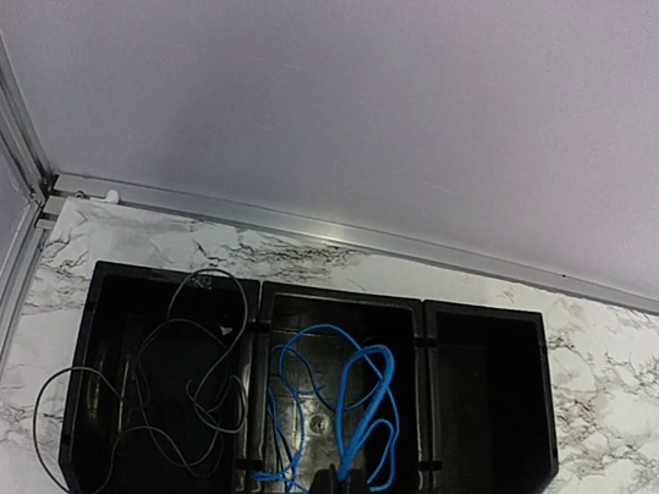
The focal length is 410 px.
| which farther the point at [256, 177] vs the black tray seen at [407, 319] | The point at [256, 177] |
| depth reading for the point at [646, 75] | 22.3 cm |
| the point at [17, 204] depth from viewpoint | 35.8 cm |
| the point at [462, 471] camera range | 32.0 cm |
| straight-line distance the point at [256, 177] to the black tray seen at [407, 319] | 19.2 cm |
